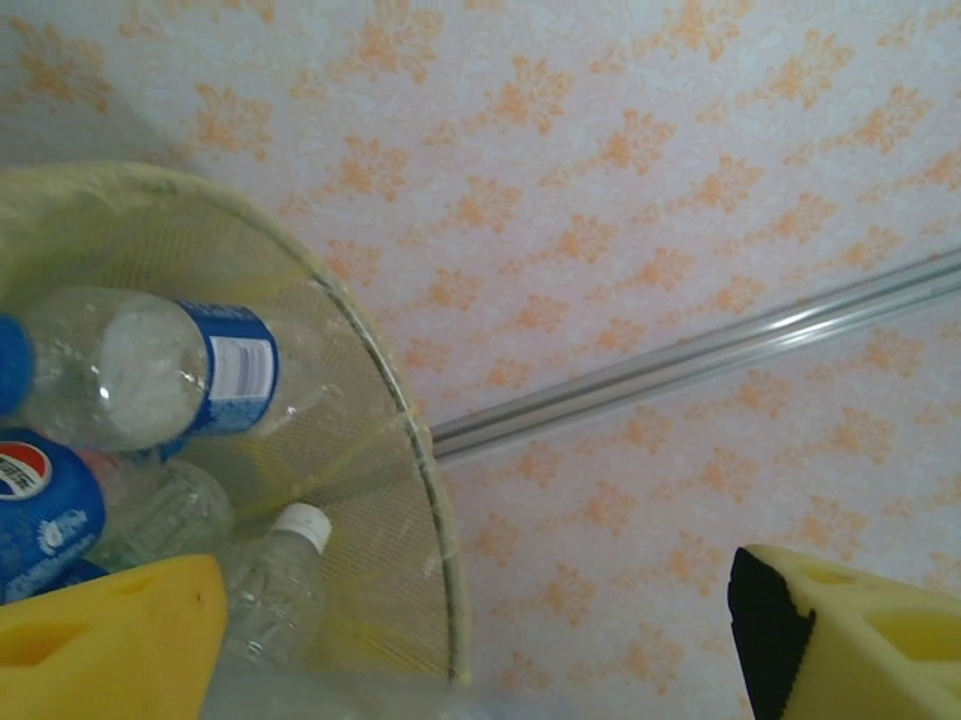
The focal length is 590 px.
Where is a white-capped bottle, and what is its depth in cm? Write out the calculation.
Pixel: (278, 587)
Endpoints: (268, 665), (279, 517)
Size in pixels = √((279 − 268)² + (665 − 517)²) = 148 px
True size ≈ 7.5 cm
Depth = focal length × true size / size in pixels = 590 × 7.5 / 148 = 29.9 cm
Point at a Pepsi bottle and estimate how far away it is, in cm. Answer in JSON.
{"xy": [38, 503], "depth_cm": 19.3}
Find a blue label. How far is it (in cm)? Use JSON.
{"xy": [239, 369], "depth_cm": 23.3}
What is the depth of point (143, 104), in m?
0.368
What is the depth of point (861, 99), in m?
0.430
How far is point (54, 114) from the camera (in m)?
0.365
